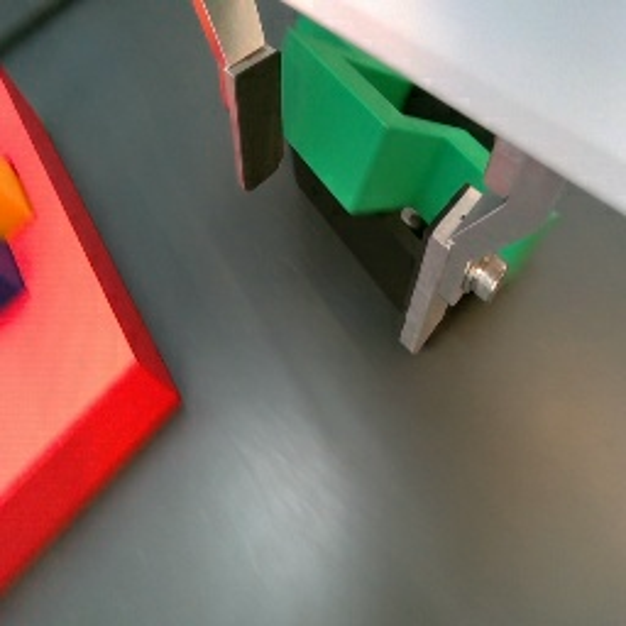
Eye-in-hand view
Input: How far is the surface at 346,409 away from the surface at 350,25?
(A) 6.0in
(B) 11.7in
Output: A
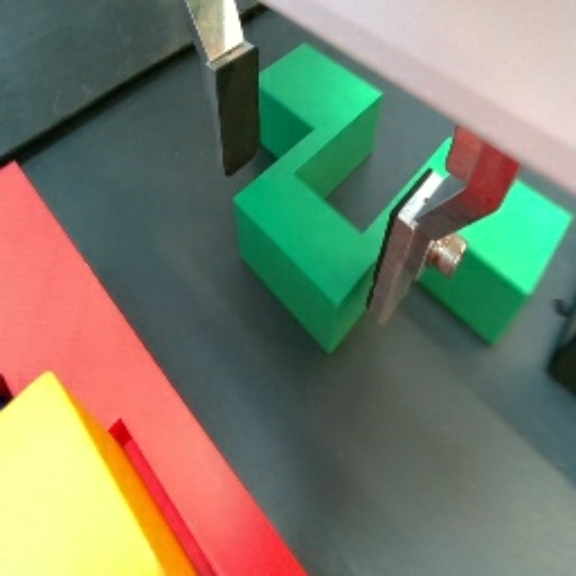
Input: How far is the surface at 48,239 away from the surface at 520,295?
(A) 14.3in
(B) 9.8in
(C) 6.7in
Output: C
